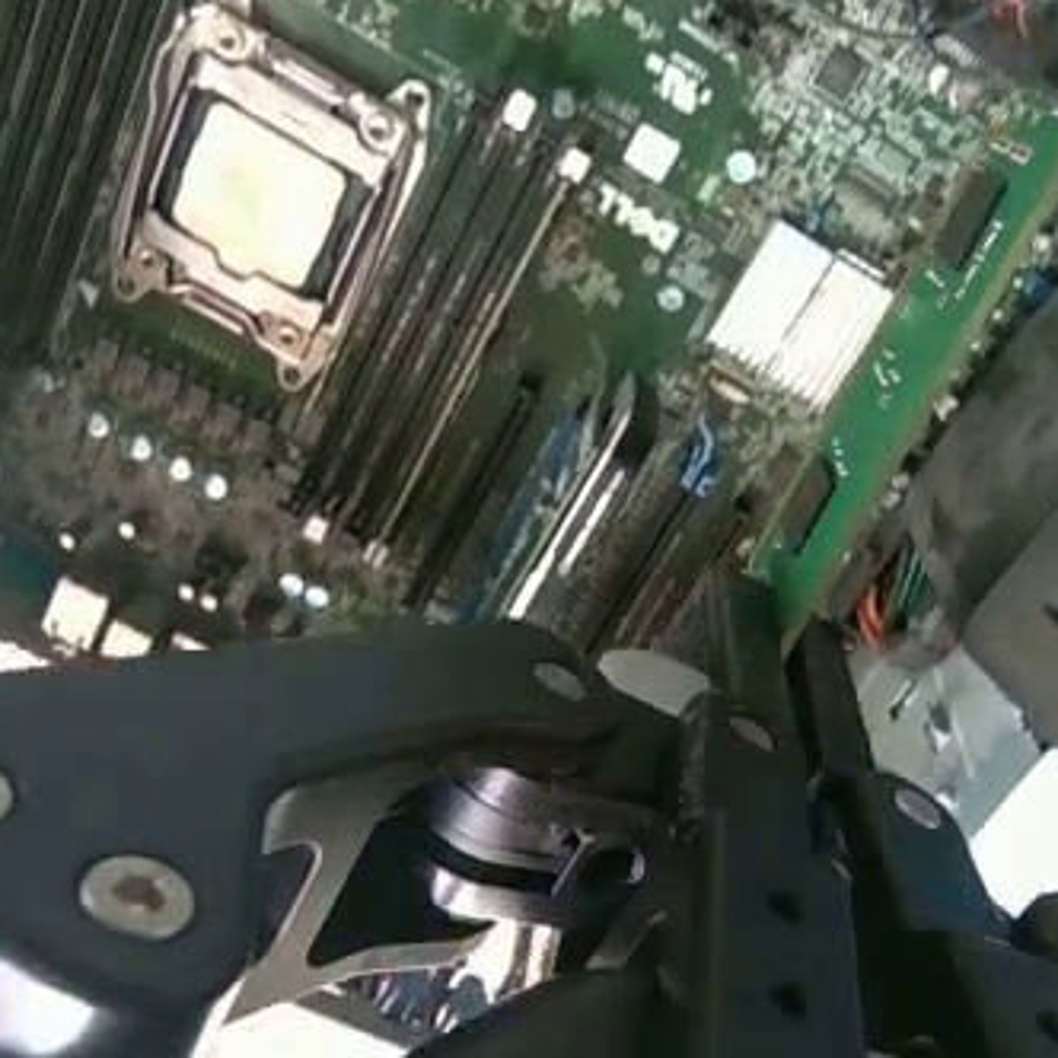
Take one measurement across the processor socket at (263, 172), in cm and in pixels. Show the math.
True size ≈ 8.4 cm
Edge pixels: (192, 310), (319, 64)
Size in pixels = sqrt((319 - 192)^2 + (310 - 64)^2) = 277 px
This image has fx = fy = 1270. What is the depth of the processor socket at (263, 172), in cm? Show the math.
Depth = focal length * true size / size in pixels = 1270 * 8.4 / 277 = 38.5 cm
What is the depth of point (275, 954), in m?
0.10
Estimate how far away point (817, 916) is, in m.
0.10
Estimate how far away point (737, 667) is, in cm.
13.7
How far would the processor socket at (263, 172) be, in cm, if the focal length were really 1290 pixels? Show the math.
Depth = focal length * true size / size in pixels = 1290 * 8.4 / 277 = 39.1 cm
